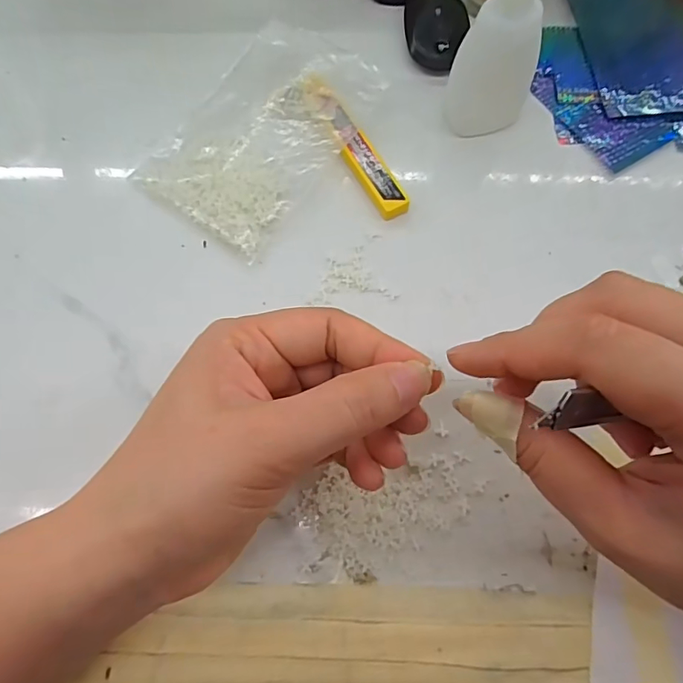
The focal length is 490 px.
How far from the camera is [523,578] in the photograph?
20.3 cm

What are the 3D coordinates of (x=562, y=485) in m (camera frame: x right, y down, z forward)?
(0.065, 0.042, 0.145)

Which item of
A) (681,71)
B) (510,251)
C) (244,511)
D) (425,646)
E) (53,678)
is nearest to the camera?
(244,511)

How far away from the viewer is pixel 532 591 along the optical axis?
201 mm

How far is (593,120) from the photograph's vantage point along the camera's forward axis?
281 mm

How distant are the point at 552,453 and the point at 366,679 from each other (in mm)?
115

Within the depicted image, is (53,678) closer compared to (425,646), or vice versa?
(53,678)

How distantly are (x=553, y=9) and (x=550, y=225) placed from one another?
0.156 m

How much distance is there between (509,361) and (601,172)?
186 mm

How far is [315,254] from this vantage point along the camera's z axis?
0.834ft

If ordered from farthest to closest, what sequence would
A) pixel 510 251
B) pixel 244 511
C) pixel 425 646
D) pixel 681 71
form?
pixel 681 71 → pixel 510 251 → pixel 425 646 → pixel 244 511

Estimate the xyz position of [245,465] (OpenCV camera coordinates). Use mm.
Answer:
(-27, 34, 138)

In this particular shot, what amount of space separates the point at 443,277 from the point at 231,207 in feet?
0.379

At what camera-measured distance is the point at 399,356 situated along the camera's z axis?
0.167 metres

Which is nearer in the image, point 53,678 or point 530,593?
point 53,678

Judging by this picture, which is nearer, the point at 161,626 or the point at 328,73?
the point at 161,626

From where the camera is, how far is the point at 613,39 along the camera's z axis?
300 mm

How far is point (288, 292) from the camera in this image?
0.249 meters

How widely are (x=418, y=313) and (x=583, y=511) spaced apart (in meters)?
0.124

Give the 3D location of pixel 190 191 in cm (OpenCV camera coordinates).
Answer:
(-8.0, -8.0, 26.3)

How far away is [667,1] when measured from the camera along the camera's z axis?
0.318m

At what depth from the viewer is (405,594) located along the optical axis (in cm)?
20.0
